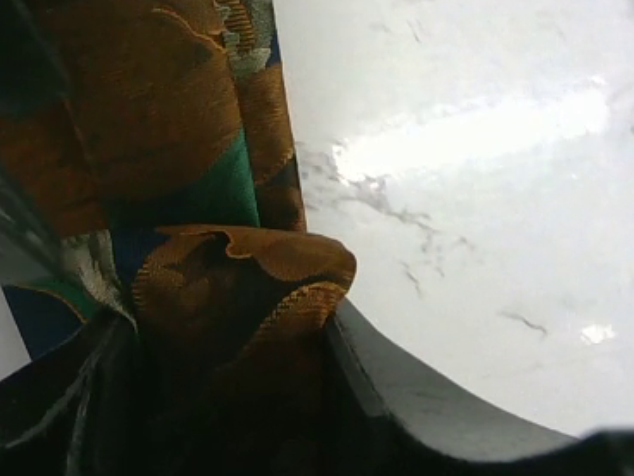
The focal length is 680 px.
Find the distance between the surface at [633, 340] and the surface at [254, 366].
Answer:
0.105 m.
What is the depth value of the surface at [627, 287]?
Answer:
0.171 m.
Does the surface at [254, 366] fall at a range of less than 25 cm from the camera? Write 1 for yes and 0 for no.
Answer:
1
